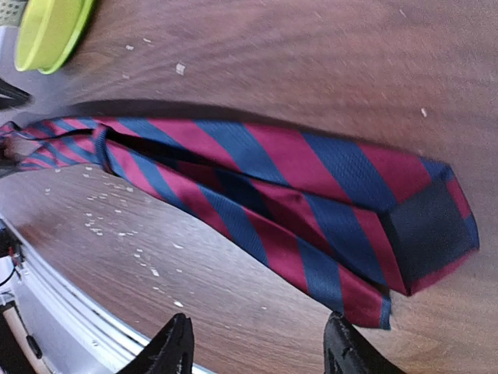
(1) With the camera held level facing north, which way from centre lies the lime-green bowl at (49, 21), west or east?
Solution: West.
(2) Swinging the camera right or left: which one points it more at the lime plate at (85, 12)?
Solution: Left.
